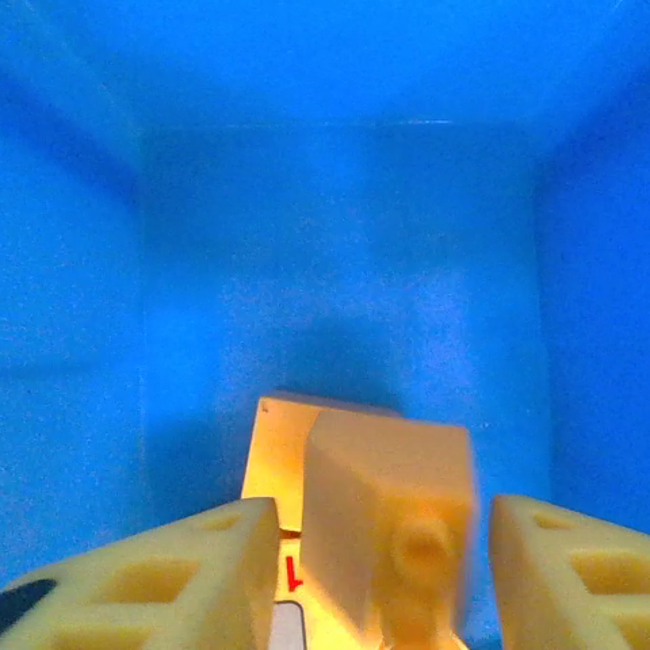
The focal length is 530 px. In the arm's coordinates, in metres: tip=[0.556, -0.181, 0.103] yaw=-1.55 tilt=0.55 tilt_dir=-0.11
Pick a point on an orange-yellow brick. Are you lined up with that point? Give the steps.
Orange-yellow brick: pixel (389, 535)
Where the gripper would land: (382, 525)
Gap right in the image: about 0.000 m
Gap up in the image: about 0.002 m
Image right, in the arm's axes = (cos(yaw), sin(yaw)) = (cos(-1.55), sin(-1.55)) = (0.021, -1.000)
Image up, in the arm's axes = (-sin(yaw), cos(yaw)) = (1.000, 0.021)
Move = gap right * image right + gap up * image up = 0.000 * (0.021, -1.000) + 0.002 * (1.000, 0.021) = (0.002, 0.000) m
Target = tip + move = (0.556, -0.181) + (0.002, 0.000) = (0.558, -0.181) m
Length of the move = sqrt(0.002^2 + 0.000^2) = 0.002 m
Lined up (within 0.02 m)? 0.002 < 0.02, so yes
